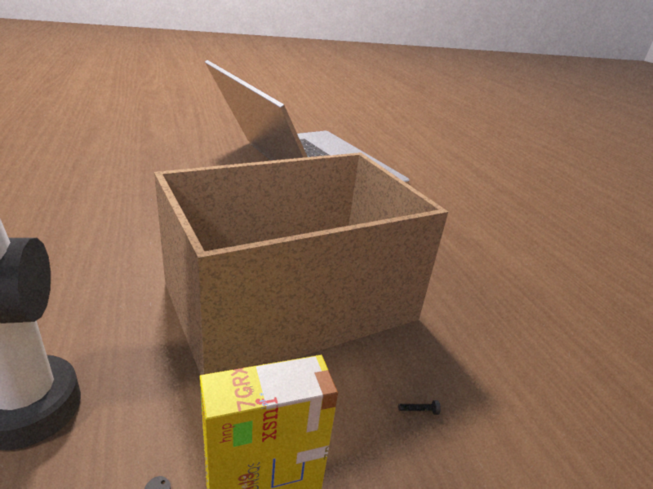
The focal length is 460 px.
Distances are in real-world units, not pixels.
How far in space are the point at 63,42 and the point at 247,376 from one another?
7.182 feet

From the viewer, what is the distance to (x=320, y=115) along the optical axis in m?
1.442

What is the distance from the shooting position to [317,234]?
47.4 centimetres

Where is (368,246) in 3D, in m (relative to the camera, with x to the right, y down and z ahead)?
(0.047, 0.002, 0.516)

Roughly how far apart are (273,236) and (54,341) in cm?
31.0

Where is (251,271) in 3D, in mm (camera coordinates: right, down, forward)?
(-74, 27, 455)

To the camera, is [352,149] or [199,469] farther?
[352,149]

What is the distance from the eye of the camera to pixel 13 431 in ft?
1.335

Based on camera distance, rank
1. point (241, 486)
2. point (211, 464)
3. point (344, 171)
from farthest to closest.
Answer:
1. point (344, 171)
2. point (241, 486)
3. point (211, 464)

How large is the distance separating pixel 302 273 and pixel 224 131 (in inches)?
33.03

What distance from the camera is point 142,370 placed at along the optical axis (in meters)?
0.515

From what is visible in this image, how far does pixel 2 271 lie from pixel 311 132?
98.2 centimetres

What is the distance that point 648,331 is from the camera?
672mm

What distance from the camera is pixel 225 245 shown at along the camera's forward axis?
65.7cm

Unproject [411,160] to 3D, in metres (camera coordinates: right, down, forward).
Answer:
(0.218, -0.214, 1.177)

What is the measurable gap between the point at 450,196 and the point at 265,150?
43.1cm

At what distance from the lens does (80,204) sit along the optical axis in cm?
81.3

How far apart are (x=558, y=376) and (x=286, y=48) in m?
2.272

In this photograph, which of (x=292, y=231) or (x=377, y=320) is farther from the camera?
(x=292, y=231)

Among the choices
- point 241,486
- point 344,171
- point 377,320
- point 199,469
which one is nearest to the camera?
point 241,486

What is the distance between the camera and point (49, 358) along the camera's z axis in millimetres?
472

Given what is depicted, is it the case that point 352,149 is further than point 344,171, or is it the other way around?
point 352,149

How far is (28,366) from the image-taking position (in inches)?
16.03
